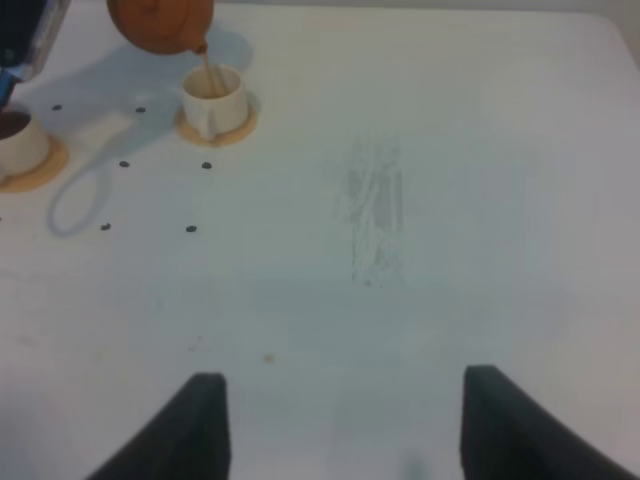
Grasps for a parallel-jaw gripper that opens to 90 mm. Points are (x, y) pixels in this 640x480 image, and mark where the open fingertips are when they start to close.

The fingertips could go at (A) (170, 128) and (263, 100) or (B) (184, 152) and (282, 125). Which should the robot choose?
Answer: A

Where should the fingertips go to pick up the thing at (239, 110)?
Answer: [[172, 115], [259, 104]]

